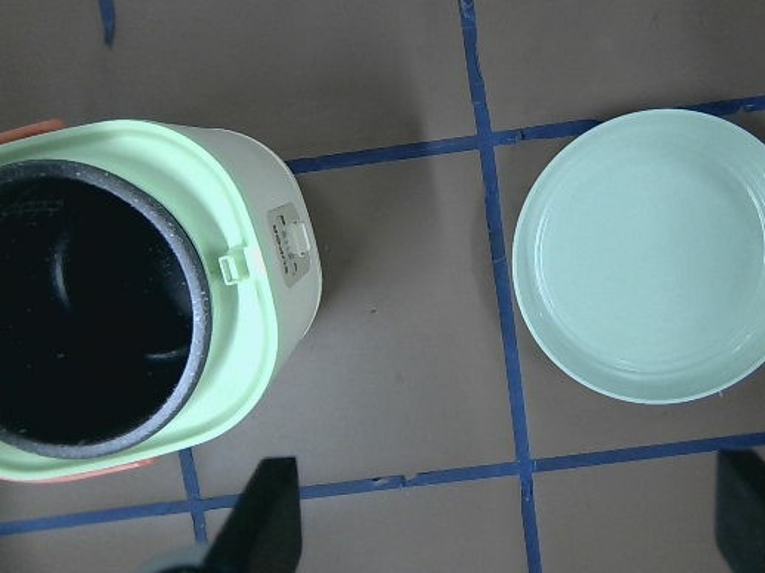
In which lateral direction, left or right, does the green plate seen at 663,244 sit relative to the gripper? right
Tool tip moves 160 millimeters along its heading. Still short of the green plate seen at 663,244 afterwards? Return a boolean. True
